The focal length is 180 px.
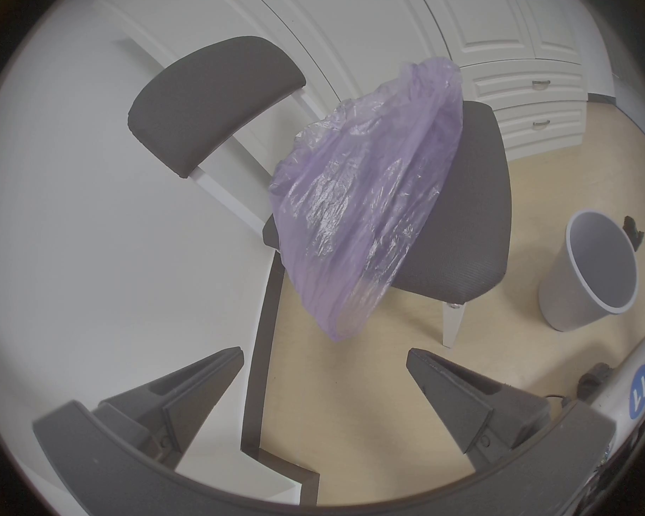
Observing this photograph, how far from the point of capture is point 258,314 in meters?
0.750

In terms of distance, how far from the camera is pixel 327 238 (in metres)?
0.148

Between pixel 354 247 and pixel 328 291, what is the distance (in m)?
0.041

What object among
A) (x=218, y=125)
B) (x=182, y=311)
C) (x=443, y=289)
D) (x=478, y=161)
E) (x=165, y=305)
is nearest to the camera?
(x=443, y=289)

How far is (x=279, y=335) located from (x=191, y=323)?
369mm

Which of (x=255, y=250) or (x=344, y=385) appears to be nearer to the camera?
(x=344, y=385)

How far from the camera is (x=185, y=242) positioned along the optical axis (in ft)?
1.834

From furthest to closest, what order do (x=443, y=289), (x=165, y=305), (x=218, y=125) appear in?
1. (x=165, y=305)
2. (x=218, y=125)
3. (x=443, y=289)

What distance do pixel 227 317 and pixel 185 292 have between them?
0.183 m

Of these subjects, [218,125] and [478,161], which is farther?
[218,125]

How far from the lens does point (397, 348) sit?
1.565 feet

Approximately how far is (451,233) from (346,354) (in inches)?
21.41

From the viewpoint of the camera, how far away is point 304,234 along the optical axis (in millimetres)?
158

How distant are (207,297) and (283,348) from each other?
36.5 cm

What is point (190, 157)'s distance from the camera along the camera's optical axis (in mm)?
243

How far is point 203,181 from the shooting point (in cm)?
28.2

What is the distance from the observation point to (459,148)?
0.537ft

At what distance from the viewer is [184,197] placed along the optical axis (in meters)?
0.581

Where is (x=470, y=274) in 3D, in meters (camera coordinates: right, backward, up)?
(0.108, -0.110, -0.012)

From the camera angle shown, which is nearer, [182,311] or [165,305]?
[165,305]

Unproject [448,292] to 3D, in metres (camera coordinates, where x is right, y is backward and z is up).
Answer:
(0.094, -0.118, -0.026)

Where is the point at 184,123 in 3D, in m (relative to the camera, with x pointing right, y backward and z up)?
(-0.233, -0.218, 0.228)

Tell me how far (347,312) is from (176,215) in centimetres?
71.0
